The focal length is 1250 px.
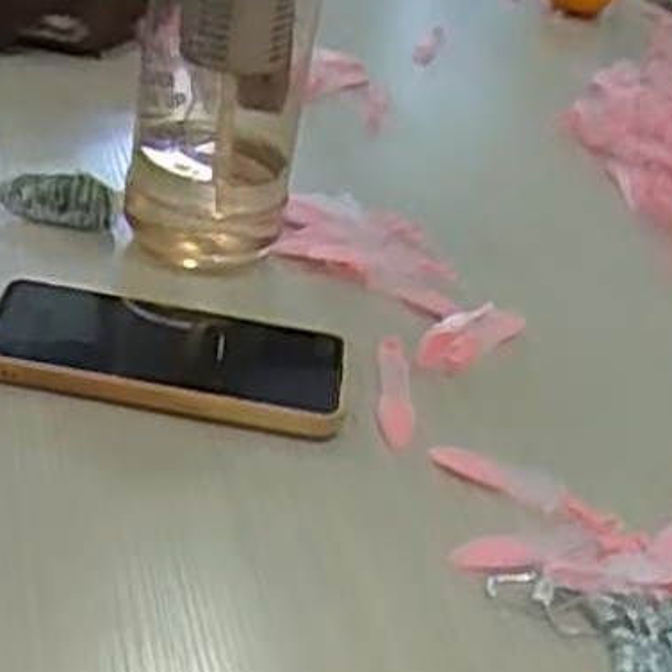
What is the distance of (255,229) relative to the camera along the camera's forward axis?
0.623 meters

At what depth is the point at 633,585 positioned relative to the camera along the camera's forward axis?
17.73 inches

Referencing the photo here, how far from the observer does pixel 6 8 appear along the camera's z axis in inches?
31.72

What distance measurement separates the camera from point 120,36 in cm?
84.7

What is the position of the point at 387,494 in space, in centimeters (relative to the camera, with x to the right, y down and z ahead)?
(2.0, 6.1, 48.1)

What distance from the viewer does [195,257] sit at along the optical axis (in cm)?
61.7

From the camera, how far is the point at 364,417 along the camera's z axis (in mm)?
522

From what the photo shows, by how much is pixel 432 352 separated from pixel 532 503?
0.105 meters

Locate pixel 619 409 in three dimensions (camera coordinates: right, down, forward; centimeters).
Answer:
(12.6, 3.4, 57.8)

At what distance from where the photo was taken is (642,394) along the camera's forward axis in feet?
1.942

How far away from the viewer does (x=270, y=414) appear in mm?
504

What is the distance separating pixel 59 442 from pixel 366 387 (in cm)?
13.5

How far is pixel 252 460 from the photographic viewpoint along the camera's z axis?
0.494 m

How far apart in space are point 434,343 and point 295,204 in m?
0.130

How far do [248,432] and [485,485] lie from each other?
3.80 inches

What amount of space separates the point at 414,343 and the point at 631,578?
0.165 metres

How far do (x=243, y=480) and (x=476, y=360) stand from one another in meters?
0.147

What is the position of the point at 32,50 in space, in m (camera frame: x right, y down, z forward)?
(-0.206, -0.193, 0.851)
